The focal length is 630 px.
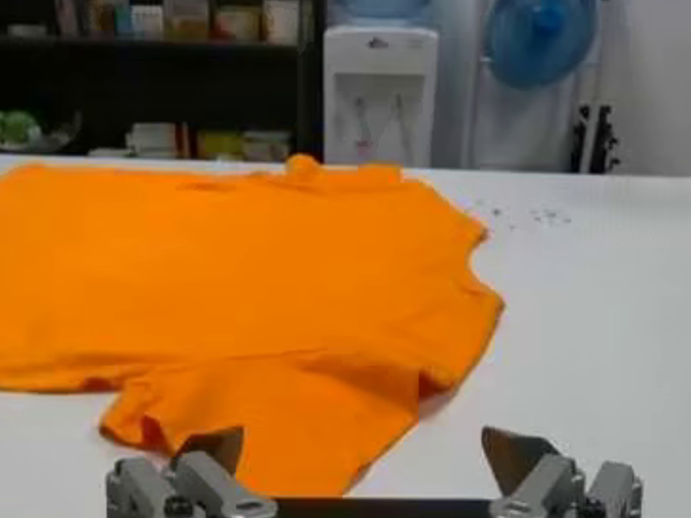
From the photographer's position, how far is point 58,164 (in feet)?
2.625

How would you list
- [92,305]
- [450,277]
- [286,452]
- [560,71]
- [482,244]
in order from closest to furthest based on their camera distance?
[286,452] → [92,305] → [450,277] → [482,244] → [560,71]

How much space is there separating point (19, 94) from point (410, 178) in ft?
6.194

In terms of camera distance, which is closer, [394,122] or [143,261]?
[143,261]

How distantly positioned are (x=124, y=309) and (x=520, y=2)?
1.442 m

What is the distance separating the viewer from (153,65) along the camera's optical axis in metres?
2.074

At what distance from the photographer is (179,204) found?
2.164ft

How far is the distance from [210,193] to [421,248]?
26.2 cm

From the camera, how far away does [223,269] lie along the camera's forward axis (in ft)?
1.688

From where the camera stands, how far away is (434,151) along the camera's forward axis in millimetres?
2047

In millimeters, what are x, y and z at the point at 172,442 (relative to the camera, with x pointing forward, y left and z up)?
(308, 87, -92)

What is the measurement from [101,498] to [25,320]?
19.2cm

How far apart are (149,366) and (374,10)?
152.0 cm

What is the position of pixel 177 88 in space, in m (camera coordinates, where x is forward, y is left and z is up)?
(2.091, 0.552, 0.556)

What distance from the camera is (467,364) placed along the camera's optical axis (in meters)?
0.386

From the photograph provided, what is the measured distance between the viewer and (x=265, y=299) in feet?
1.525

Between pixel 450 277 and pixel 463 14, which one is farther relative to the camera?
pixel 463 14

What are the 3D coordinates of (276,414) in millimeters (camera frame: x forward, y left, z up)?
(335, 37, -84)

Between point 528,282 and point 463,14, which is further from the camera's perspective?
point 463,14

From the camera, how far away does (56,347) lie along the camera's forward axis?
0.395m

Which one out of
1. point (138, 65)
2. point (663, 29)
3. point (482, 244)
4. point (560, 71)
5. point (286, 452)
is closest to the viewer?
point (286, 452)

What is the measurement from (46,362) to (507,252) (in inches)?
14.85

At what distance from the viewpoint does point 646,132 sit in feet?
6.542
